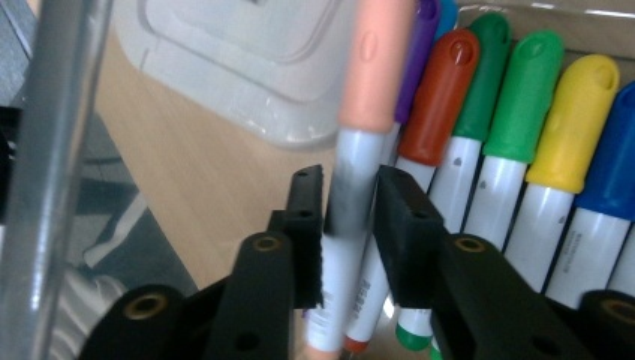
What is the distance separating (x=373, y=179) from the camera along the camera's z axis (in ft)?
0.31

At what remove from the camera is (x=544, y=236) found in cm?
11.7

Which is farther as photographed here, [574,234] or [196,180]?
[196,180]

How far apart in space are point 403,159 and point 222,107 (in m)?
0.11

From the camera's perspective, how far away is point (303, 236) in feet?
0.25

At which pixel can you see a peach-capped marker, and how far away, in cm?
[357, 150], 9.2 cm

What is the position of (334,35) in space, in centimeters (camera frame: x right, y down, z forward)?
(0.8, -6.8, 15.3)

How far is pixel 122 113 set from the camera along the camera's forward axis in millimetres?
211

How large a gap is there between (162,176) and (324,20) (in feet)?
0.43

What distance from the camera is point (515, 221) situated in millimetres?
122

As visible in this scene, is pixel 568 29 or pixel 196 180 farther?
pixel 196 180

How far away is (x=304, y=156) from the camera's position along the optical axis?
0.553 feet

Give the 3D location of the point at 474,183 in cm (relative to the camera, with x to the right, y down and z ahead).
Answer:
(6.2, 0.2, 12.8)

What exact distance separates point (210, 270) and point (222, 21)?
140mm

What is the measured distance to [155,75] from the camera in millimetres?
193

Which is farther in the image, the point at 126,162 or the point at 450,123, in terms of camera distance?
the point at 126,162

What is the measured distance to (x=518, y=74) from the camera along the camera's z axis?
0.12 m

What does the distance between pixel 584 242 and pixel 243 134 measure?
0.16 metres
